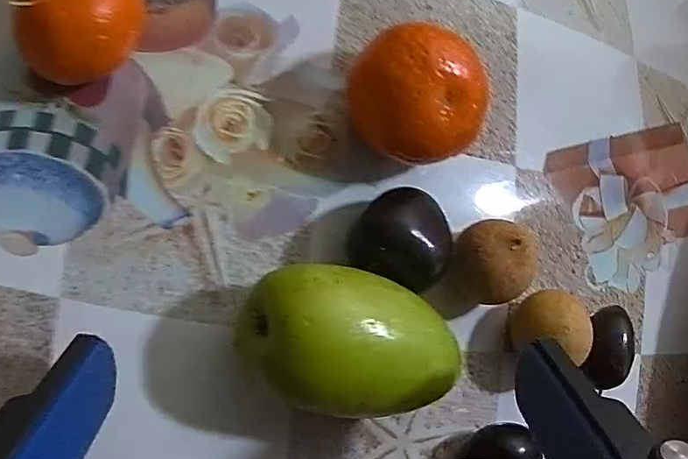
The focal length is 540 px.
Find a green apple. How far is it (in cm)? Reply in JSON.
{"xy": [339, 339], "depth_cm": 11.2}
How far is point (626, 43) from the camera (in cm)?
20.0
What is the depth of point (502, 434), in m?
0.136
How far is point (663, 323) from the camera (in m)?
0.177
